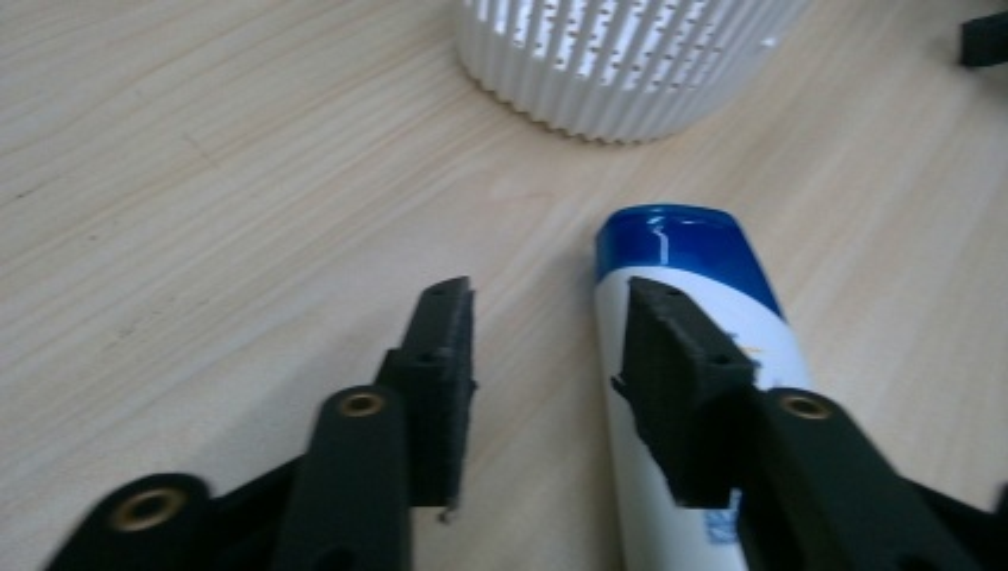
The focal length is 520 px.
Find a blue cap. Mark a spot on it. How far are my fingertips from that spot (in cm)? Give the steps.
Where the fingertips would meet: pixel (548, 320), depth ≈ 11.4 cm
Blue cap: pixel (688, 239), depth ≈ 14.9 cm
Ahead = object depth − fingertip depth = 14.9 − 11.4 = 3.5 cm
Right of the fingertips ≈ 4.4 cm
Down from the fingertips ≈ -2.1 cm
Total distance = √(ahead² + right² + down²) = √(3.5² + 4.4² + (-2.1)²) = 6.0 cm
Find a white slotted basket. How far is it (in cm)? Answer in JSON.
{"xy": [616, 67], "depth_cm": 16.3}
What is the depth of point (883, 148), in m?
0.227
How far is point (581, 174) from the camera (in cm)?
19.3
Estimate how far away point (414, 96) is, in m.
0.196
